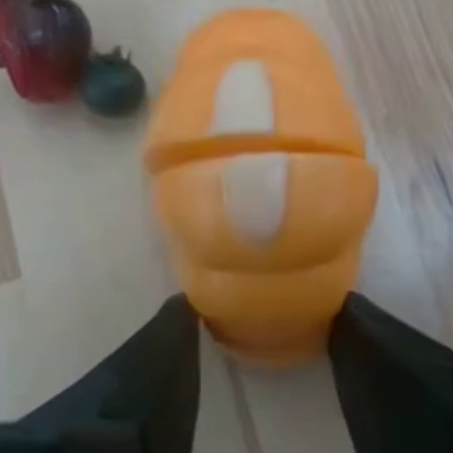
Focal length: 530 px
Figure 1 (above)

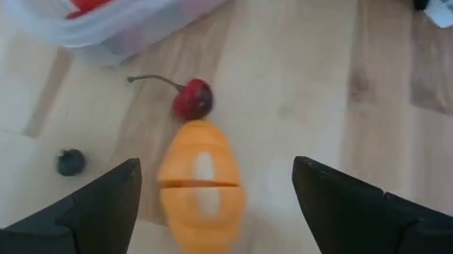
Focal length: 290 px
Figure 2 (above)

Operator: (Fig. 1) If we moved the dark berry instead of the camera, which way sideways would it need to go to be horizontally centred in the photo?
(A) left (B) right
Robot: (B) right
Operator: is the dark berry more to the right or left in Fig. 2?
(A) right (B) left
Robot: (B) left
